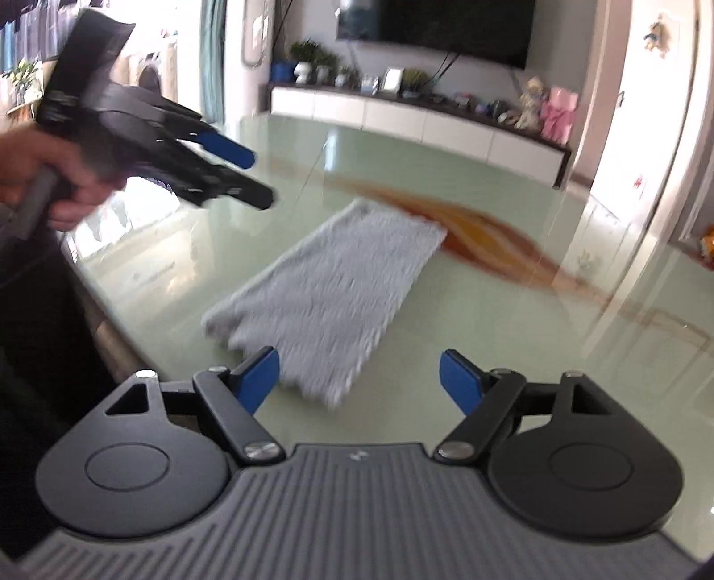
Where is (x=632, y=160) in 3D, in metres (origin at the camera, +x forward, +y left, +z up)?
(1.789, -2.131, 0.909)

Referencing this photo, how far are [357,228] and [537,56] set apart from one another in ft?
6.248

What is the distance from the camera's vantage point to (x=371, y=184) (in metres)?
0.473

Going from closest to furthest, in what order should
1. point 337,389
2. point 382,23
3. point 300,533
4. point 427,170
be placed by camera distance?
point 300,533
point 337,389
point 427,170
point 382,23

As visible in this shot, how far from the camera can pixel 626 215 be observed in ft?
6.278

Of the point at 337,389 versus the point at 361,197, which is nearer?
the point at 337,389

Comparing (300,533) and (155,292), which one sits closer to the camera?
(300,533)

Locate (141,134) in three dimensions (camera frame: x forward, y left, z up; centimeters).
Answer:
(15.3, 13.1, 8.6)

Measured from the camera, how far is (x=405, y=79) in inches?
72.94

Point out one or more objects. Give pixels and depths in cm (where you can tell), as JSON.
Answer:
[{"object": "grey towel", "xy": [339, 286], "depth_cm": 27.8}, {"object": "glass table", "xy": [469, 312]}]

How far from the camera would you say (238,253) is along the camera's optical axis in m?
0.314

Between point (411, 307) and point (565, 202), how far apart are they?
0.475m

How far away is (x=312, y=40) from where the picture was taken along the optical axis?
1998 mm

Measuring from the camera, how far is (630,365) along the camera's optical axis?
232 millimetres

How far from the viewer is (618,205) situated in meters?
2.015

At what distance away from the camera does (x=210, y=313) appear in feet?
0.776

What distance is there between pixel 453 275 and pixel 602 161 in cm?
297.7

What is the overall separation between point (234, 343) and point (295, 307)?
0.058 meters
